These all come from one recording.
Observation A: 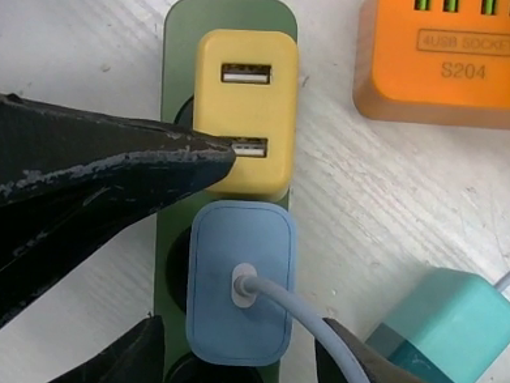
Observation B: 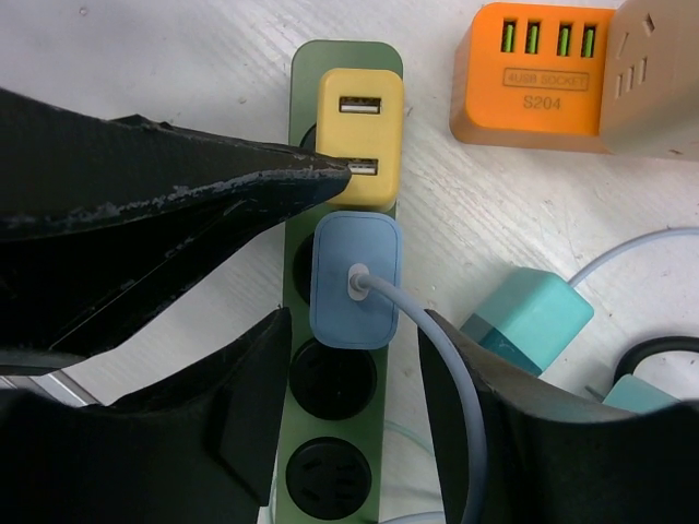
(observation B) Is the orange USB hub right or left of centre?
Right.
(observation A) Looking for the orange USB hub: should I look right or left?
Right.
